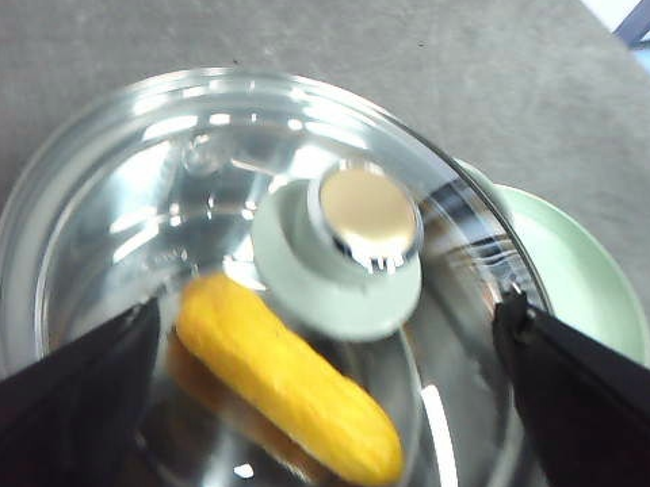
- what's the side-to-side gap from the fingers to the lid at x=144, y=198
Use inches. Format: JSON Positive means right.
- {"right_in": -3.6}
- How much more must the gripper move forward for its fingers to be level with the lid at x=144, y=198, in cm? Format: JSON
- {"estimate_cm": 16.8}
